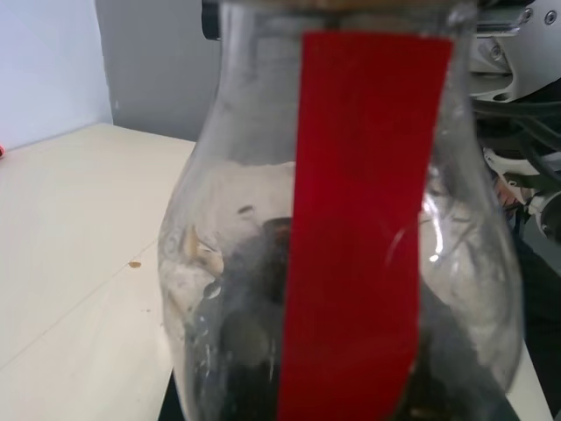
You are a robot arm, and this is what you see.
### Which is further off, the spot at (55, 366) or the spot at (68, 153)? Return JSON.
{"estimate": "spot at (68, 153)"}

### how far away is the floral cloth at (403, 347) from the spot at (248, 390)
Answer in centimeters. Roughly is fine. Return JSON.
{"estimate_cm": null}

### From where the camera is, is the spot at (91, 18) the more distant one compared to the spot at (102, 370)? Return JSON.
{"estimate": true}

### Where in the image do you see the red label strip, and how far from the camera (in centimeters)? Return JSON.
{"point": [364, 220], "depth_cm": 8}

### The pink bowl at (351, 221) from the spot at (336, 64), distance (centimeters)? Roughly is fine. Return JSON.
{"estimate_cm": null}

